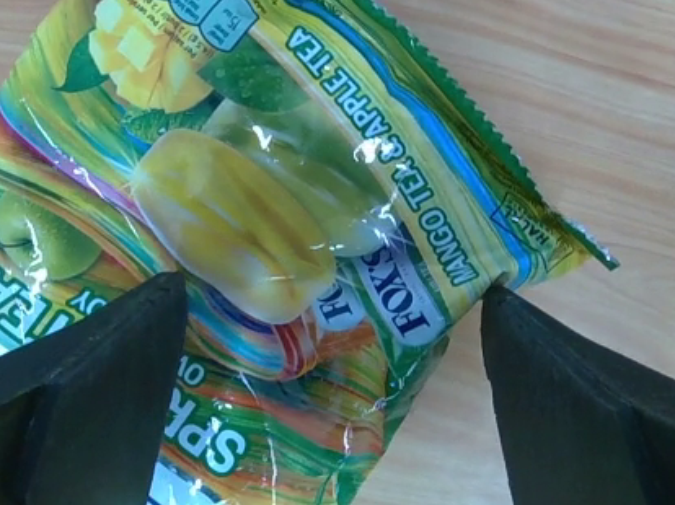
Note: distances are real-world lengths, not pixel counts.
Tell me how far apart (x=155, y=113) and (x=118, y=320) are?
4.3 centimetres

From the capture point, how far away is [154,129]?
0.423 ft

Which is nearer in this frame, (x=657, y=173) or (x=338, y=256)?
(x=338, y=256)

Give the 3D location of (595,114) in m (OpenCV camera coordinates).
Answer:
(0.065, -0.035, 0.158)

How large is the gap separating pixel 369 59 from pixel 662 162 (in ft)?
0.278

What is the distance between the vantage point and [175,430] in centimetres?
14.0

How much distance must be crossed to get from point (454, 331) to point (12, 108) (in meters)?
0.117

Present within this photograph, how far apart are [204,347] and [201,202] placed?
0.031 meters

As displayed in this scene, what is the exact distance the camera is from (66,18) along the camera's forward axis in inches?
5.05

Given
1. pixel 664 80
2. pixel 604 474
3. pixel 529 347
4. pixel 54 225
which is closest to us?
pixel 604 474

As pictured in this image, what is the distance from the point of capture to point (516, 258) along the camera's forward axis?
132 mm

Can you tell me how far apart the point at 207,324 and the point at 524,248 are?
0.068 m

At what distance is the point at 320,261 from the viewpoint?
131 millimetres

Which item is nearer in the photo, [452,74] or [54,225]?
[54,225]

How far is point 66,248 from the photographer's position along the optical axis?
135mm

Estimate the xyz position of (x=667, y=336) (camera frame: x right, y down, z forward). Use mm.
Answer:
(86, 22, 166)

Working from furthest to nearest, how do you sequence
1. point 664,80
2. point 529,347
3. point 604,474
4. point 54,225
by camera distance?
1. point 664,80
2. point 54,225
3. point 529,347
4. point 604,474

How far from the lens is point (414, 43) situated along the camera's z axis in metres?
0.128

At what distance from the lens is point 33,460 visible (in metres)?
0.078

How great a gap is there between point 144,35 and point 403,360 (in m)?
0.086

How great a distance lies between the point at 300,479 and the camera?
0.141 metres

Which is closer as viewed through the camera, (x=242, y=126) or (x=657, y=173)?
(x=242, y=126)

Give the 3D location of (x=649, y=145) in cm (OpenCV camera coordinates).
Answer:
(7.9, -2.7, 15.8)
